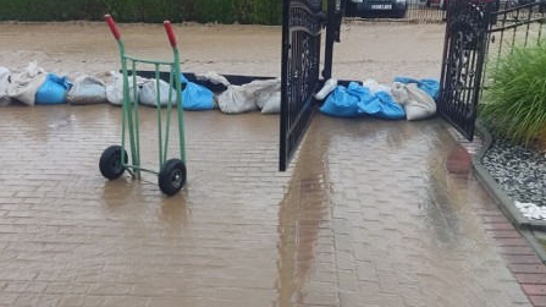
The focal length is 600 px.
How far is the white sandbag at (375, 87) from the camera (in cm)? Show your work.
Endpoints: (362, 81), (391, 93)
Real size ≈ 38.9 cm
Apparent size = √((391 − 362)² + (93 − 81)²) = 31 px
Distance from the camera = focal length × real size / apparent size = 600 × 38.9 / 31 = 752.9 cm
